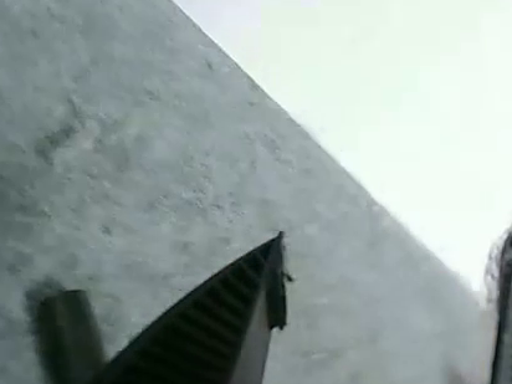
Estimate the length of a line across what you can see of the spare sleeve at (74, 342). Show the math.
Actual size ~ 2.1 cm
Endpoints: (37, 351), (100, 337)
Size in pixels = sqrt((100 - 37)**2 + (351 - 337)**2) = 65 px
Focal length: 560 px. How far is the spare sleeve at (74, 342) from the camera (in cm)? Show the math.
Depth = focal length * actual size / size in pixels = 560 * 2.1 / 65 = 18.1 cm
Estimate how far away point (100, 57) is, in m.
0.304
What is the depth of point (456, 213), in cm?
48.1
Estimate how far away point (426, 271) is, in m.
0.473
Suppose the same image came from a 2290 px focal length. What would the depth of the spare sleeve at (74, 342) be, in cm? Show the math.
Depth = focal length * actual size / size in pixels = 2290 * 2.1 / 65 = 74.0 cm
